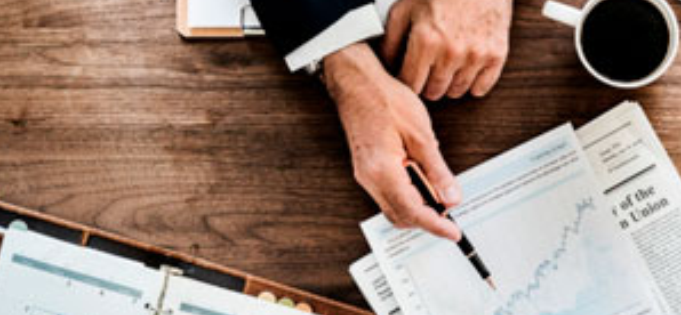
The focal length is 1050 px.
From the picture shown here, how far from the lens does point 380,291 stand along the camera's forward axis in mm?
1273

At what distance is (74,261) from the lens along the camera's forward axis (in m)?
1.28

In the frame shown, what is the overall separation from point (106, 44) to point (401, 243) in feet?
1.44

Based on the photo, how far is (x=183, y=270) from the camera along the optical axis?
1283 mm

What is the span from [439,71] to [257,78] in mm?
229

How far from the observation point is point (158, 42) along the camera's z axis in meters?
1.31

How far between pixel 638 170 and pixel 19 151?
758 millimetres

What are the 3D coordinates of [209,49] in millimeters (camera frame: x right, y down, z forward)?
(-160, -134, 1302)

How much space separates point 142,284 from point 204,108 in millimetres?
221

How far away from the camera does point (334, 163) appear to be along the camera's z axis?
4.22 feet

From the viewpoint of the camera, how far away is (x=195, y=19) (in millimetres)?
1292

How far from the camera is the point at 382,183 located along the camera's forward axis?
1213 mm

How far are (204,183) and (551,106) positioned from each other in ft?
1.43

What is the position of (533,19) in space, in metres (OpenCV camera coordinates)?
(0.24, -0.17, 1.26)

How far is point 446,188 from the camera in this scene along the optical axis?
1.22 metres

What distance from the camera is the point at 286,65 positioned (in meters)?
1.27

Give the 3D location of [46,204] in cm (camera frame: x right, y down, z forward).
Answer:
(-36, 6, 133)

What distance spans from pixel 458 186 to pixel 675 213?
0.88ft
